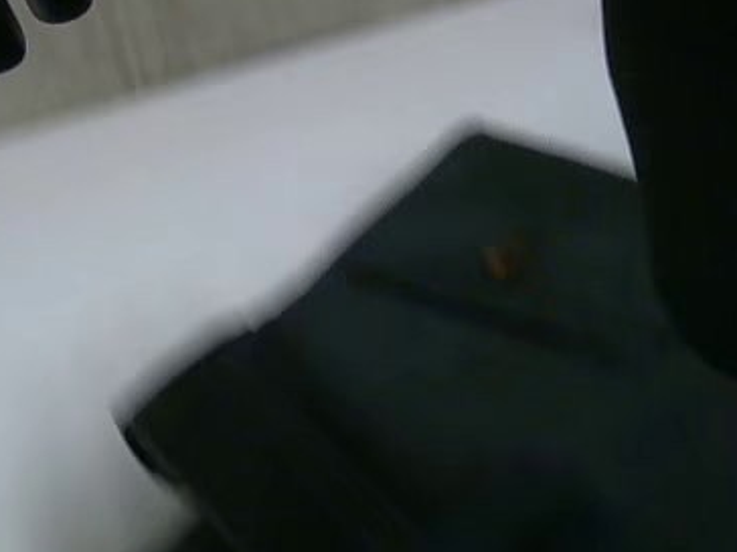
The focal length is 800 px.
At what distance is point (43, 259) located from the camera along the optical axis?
0.43 m

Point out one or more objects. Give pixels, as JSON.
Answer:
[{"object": "garment", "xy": [541, 512]}]

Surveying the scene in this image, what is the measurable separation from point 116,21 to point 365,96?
223 mm

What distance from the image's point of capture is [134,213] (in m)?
0.47

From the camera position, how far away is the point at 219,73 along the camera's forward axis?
2.201 feet

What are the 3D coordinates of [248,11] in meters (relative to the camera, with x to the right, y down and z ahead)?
(-0.104, -0.228, 0.670)

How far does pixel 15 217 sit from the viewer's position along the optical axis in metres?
0.48

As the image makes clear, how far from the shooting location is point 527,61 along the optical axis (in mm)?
592

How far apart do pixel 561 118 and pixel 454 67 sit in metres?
0.13

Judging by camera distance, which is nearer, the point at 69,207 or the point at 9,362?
the point at 9,362

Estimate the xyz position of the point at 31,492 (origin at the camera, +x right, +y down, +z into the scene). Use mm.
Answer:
(-125, 81, 287)

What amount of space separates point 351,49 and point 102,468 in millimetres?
473

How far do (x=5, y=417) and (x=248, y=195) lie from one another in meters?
0.20

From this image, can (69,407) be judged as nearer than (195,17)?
Yes

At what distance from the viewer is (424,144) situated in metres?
0.49

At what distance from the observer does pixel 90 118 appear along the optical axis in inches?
24.45

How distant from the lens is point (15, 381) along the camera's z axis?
0.34m
